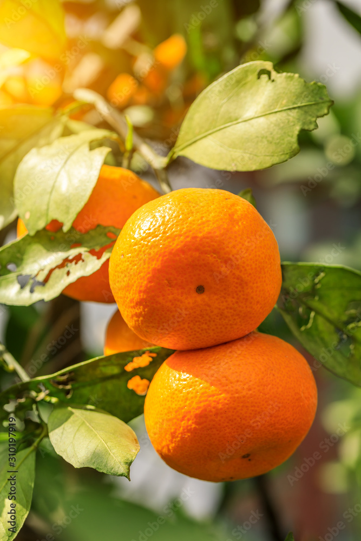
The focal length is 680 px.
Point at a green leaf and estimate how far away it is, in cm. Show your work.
Location: (250, 118)
Edges: (169, 157), (325, 90)
Apparent span = √((325 − 169)² + (157 − 90)²) = 170 px
True span ≈ 6.2 cm
Depth = focal length × true span ÷ apparent span = 680 × 6.2 ÷ 170 = 24.8 cm
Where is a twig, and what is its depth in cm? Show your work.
Location: (123, 131)
Edges: (83, 88), (171, 190)
Apparent span = √((171 − 83)² + (190 − 88)²) = 135 px
True span ≈ 5.9 cm
Depth = focal length × true span ÷ apparent span = 680 × 5.9 ÷ 135 = 29.7 cm
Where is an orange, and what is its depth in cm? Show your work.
Location: (230, 408)
Edges: (149, 434), (314, 382)
Apparent span = √((314 − 149)² + (434 − 382)²) = 173 px
True span ≈ 5.9 cm
Depth = focal length × true span ÷ apparent span = 680 × 5.9 ÷ 173 = 23.2 cm
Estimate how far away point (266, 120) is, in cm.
24.4
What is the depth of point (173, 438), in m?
0.231
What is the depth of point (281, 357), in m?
0.237
